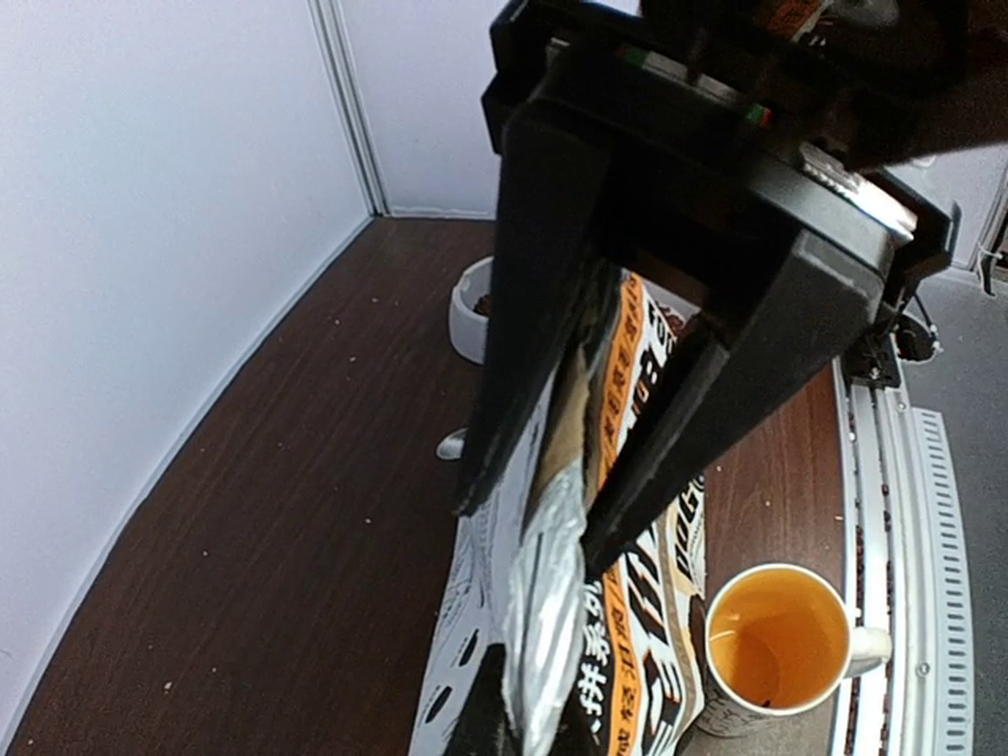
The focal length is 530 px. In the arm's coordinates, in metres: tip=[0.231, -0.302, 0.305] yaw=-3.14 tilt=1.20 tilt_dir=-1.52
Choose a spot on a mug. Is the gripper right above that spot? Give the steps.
Mug: pixel (781, 641)
Where the gripper would land: (523, 668)
Error right in the image ≈ 0.149 m
Error up in the image ≈ 0.069 m
Image right, in the arm's axes = (cos(yaw), sin(yaw)) = (cos(-3.14), sin(-3.14)) = (-1.000, -0.002)
Image up, in the arm's axes = (-sin(yaw), cos(yaw)) = (0.002, -1.000)
Move = error right * image right + error up * image up = 0.149 * (-1.000, -0.002) + 0.069 * (0.002, -1.000) = (-0.149, -0.069) m
Target = tip + move = (0.231, -0.302) + (-0.149, -0.069) = (0.082, -0.371) m
Distance to move = sqrt((-0.149)^2 + (-0.069)^2) = 0.164 m
Lined up (within 0.02 m)? 0.164 >= 0.02, so no
